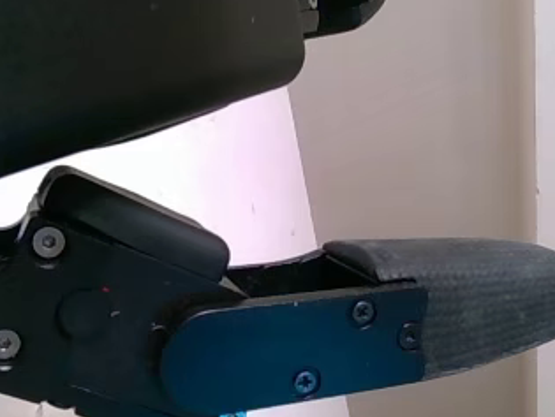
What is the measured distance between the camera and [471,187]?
0.594 m

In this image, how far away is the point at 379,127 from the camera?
588mm

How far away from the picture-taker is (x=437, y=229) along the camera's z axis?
2.030 feet

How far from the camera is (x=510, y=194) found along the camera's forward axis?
591mm

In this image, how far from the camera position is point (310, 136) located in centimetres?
60.3
